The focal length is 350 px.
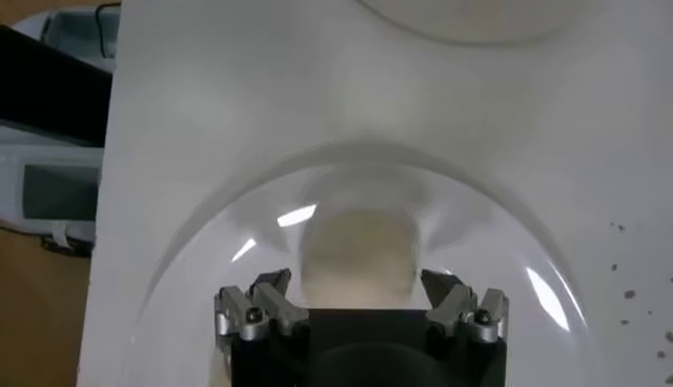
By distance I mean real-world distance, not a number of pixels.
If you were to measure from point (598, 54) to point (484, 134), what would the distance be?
0.123m

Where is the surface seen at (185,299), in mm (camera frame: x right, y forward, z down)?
(-107, 240, 70)

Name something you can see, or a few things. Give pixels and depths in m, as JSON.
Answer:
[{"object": "baozi", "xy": [355, 256], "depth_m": 0.256}]

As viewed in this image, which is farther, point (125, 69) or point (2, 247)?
point (2, 247)

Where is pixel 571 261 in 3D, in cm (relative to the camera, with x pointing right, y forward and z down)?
(17.8, 26.7, 4.9)

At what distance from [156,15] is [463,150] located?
27.6cm

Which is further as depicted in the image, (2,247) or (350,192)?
(2,247)

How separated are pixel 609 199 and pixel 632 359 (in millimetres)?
120

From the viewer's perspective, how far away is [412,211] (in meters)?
0.254

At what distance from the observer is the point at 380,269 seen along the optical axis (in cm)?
25.7

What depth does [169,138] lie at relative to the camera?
274 mm

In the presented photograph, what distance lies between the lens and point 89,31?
0.887m

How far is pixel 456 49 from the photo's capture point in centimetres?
28.5

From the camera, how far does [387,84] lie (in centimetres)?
28.0

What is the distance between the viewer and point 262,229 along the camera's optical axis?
0.248 m

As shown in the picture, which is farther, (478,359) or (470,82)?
(470,82)

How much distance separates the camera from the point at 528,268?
0.248 meters

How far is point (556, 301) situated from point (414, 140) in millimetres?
155
